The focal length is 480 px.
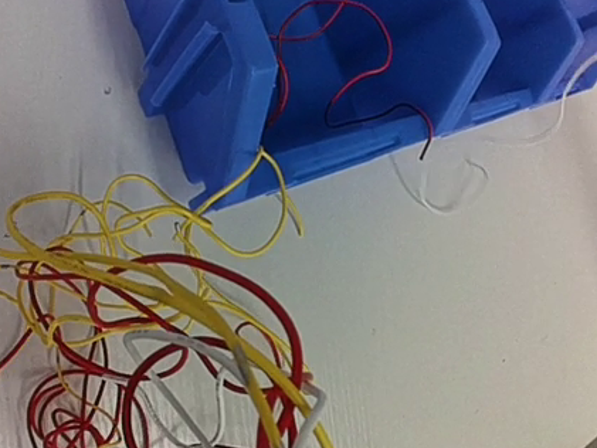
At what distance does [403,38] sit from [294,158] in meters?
0.109

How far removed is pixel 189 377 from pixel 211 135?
0.395 feet

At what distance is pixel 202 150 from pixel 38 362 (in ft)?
0.409

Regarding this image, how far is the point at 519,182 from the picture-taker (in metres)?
0.424

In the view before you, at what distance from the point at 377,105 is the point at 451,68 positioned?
0.203ft

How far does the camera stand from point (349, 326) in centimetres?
29.0

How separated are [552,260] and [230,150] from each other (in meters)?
0.388

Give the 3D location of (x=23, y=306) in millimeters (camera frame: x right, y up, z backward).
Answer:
(-124, -37, -192)

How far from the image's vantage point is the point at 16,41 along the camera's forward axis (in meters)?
0.206

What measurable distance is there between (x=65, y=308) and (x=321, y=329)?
5.67 inches

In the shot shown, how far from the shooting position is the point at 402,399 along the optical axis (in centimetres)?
30.4

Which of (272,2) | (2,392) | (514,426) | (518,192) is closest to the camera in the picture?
(2,392)

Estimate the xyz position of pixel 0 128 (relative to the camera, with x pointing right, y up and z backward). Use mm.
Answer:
(-142, 46, -198)

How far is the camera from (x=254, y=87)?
0.505 feet

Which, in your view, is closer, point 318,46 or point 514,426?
point 318,46

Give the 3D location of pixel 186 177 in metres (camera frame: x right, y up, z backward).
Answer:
(-0.058, 0.024, -0.247)

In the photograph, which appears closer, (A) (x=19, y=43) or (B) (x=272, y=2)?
(A) (x=19, y=43)

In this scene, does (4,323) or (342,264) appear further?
(342,264)

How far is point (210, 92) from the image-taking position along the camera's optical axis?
0.618 ft

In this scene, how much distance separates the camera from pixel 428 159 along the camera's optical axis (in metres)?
0.353

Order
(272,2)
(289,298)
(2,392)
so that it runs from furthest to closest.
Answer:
(272,2), (289,298), (2,392)

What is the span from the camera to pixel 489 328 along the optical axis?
366 millimetres

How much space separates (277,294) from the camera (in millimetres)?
266
